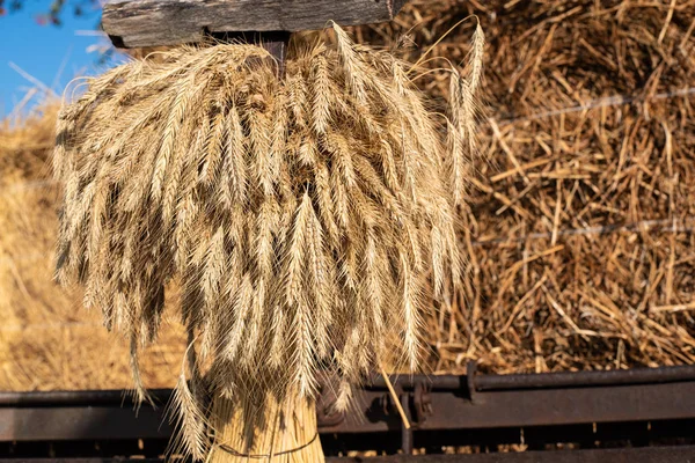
What would you say the width of the wheat bundle is?
0.46m

how long is the twine binding actually, not in the image
0.11m

For this image, determine the depth of the twine binding.
1.39m

